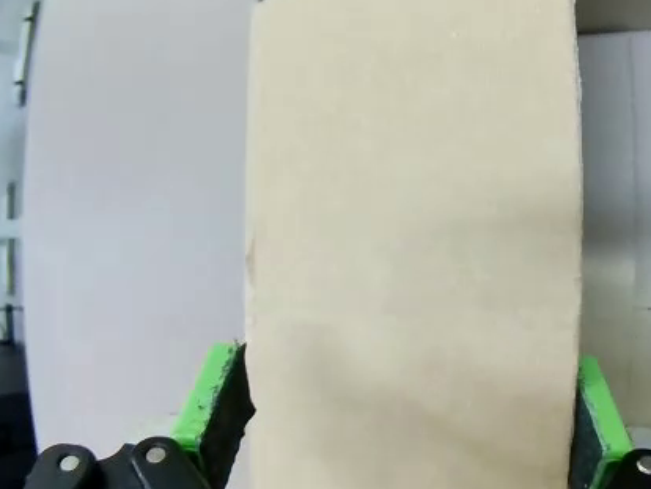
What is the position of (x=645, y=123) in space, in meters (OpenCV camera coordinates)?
(0.135, -0.051, 0.211)

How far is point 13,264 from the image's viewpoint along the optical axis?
2080 mm

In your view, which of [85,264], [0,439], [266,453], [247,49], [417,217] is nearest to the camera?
[417,217]

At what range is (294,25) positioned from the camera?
186 mm

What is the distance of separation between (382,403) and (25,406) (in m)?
1.568

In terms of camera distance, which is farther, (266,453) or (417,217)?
(266,453)

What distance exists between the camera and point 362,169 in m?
0.169

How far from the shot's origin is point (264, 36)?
0.196m

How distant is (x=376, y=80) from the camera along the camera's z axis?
0.164 meters

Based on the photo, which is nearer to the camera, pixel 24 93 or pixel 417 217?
pixel 417 217

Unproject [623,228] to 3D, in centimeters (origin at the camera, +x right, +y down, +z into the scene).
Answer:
(12.4, -0.6, 21.6)

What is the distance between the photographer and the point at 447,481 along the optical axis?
0.140m

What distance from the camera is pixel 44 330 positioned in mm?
498

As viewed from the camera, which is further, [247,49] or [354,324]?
[247,49]

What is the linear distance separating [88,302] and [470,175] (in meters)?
0.391

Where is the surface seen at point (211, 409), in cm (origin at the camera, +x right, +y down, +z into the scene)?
(-2.4, 3.5, 11.6)

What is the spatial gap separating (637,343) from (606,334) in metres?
0.015

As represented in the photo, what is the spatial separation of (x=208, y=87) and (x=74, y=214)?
18.6 cm

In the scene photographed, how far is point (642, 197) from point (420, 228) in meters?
0.121

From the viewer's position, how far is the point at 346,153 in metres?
0.173

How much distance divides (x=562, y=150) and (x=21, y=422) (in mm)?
1644

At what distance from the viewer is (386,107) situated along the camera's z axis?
16.2cm

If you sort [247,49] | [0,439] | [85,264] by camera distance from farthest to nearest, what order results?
1. [0,439]
2. [85,264]
3. [247,49]
